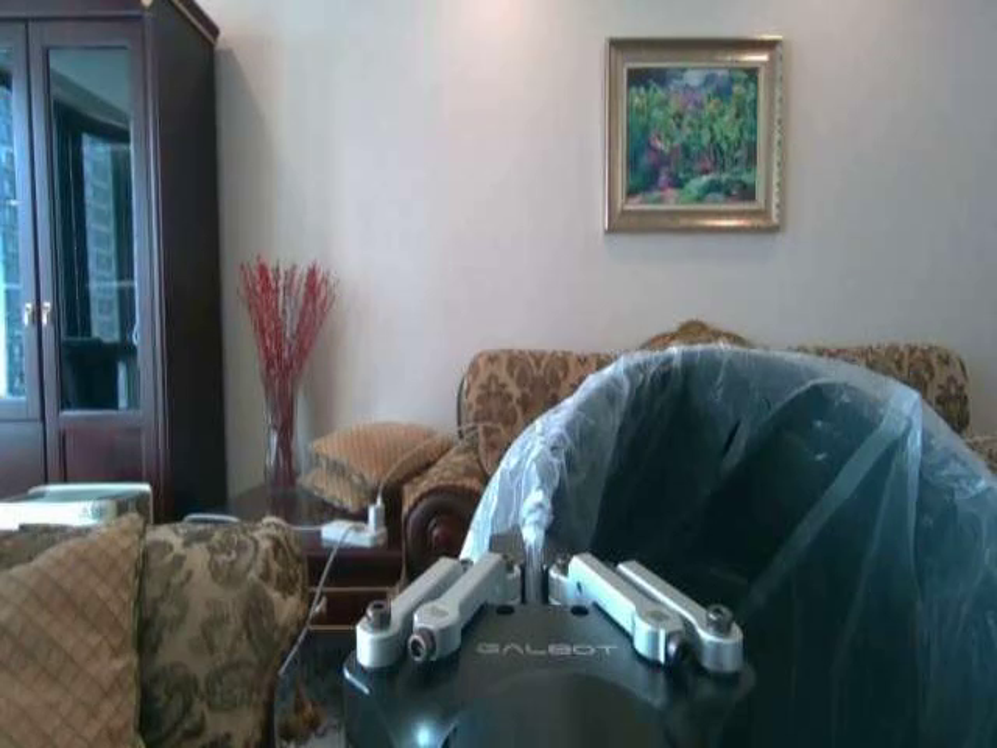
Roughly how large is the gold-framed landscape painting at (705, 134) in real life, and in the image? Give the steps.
Physical span: about 81.3 cm
Edge pixels: (606, 134), (781, 134)
Span in the image = 781 - 606 = 175 px
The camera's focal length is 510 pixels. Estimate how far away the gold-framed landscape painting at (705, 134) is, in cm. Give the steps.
Distance = focal length * physical span / span in the image = 510 * 81.3 / 175 = 236.9 cm
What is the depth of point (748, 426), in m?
0.27
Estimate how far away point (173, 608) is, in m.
0.94
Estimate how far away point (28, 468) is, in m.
1.98
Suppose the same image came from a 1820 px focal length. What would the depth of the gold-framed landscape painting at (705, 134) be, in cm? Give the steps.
Distance = focal length * physical span / span in the image = 1820 * 81.3 / 175 = 845.5 cm
